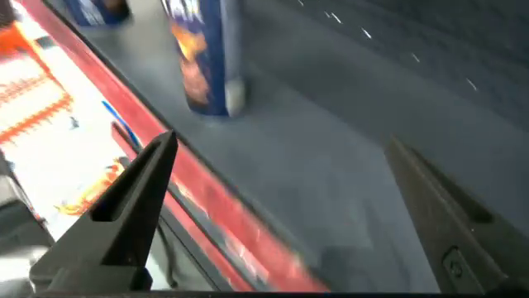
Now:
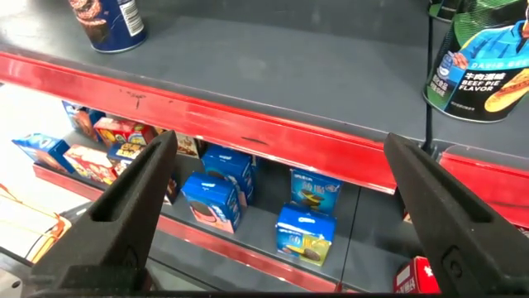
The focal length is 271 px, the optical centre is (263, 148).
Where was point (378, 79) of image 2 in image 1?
out of view
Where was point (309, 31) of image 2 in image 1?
hidden
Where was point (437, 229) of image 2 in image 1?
on the gripper
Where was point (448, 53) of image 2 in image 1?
out of view
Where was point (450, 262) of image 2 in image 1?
on the gripper
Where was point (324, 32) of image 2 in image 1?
hidden
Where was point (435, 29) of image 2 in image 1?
out of view
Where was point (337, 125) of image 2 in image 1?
out of view
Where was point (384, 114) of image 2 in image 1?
out of view
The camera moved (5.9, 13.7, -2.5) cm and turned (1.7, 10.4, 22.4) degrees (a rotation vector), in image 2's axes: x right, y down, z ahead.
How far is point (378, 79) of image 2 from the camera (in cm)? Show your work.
Match in image 1: out of view, so can't triangulate
Depth by eye ≈ 25.6 cm
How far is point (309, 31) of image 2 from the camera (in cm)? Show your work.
Match in image 1: hidden, so can't triangulate
Depth by eye ≈ 32.1 cm
